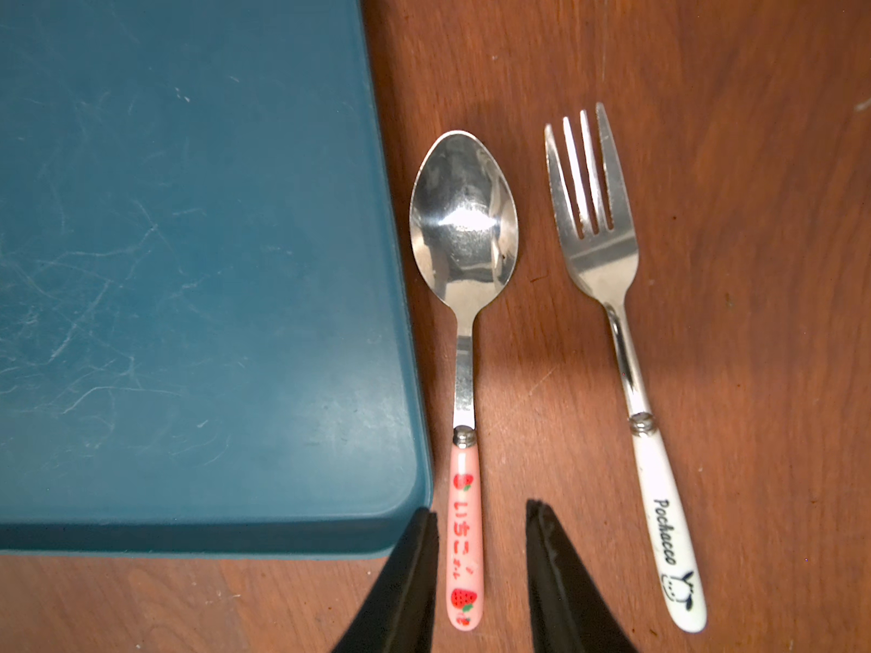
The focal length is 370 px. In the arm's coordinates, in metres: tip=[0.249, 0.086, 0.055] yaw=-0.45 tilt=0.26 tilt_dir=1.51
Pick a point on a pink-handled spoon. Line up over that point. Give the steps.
Pink-handled spoon: at (464, 225)
Spot straight below the gripper: (500, 439)
Gap right in the image: about -0.011 m
Gap up in the image: about 0.073 m
Image right, in the arm's axes = (cos(yaw), sin(yaw)) = (cos(-0.45), sin(-0.45)) = (0.900, -0.435)
Image up, in the arm's axes = (-sin(yaw), cos(yaw)) = (0.435, 0.900)
Move = gap right * image right + gap up * image up = -0.011 * (0.900, -0.435) + 0.073 * (0.435, 0.900) = (0.022, 0.070) m
Goal = tip + move = (0.249, 0.086) + (0.022, 0.070) = (0.271, 0.156) m
Length of the move = sqrt(0.022^2 + 0.070^2) = 0.073 m
Already lined up (within 0.02 m)? 0.073 >= 0.02, so no
